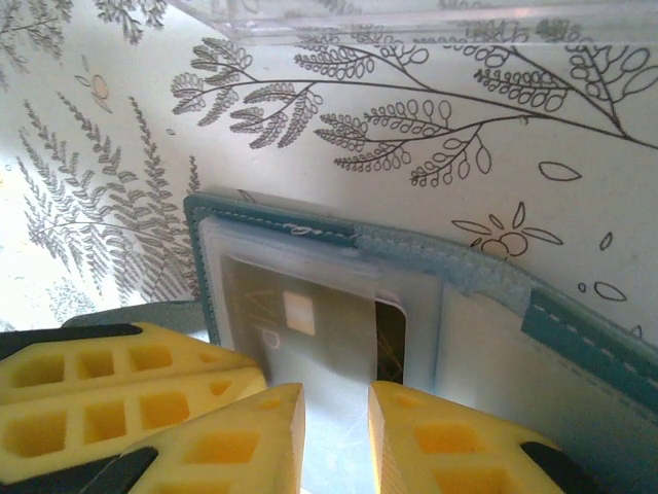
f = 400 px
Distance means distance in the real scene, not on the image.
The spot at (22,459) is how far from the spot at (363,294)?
71 mm
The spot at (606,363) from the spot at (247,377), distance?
80 mm
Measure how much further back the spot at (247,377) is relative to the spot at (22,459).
34 mm
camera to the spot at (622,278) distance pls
69 mm
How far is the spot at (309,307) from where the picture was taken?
96 mm
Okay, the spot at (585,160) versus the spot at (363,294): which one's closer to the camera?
the spot at (585,160)
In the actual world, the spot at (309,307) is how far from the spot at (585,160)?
63 mm
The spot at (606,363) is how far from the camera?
64 mm
